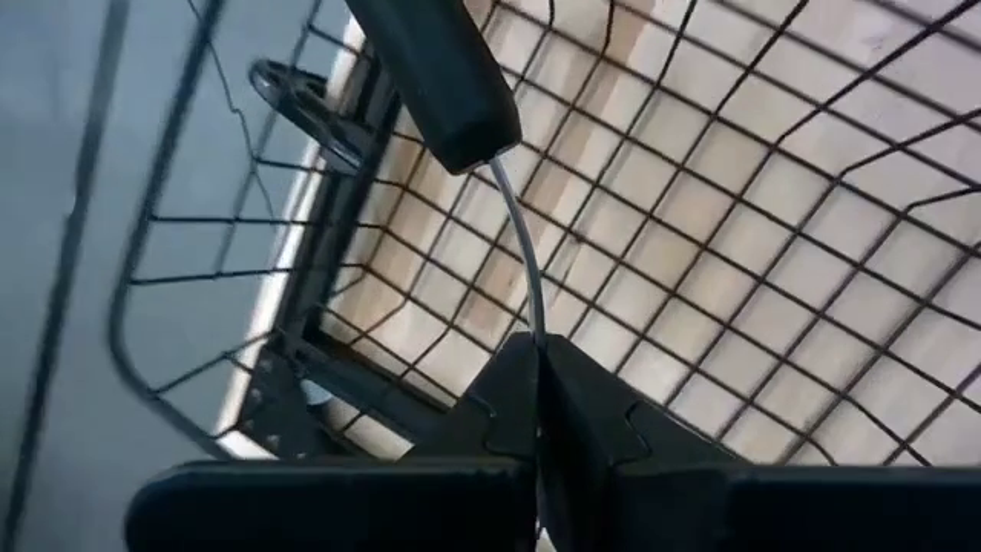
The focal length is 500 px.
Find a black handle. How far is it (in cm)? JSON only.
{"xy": [420, 31], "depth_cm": 8.4}
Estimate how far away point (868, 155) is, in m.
0.206
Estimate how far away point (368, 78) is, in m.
0.258
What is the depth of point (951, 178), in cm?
19.9
